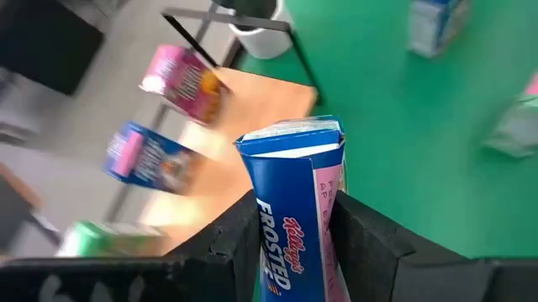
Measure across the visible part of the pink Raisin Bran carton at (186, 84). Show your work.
Actual span ≈ 7.2 cm
Edges: (174, 105), (200, 61)
Apparent span = √((200 − 174)² + (105 − 61)²) = 51 px
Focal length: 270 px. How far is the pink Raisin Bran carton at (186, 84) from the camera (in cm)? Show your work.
Depth = focal length × actual span ÷ apparent span = 270 × 7.2 ÷ 51 = 38.1 cm
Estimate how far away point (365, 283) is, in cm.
7.4
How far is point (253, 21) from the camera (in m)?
0.297
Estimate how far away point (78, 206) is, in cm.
179.4
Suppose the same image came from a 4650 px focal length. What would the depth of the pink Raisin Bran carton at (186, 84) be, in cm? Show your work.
Depth = focal length × actual span ÷ apparent span = 4650 × 7.2 ÷ 51 = 656.5 cm
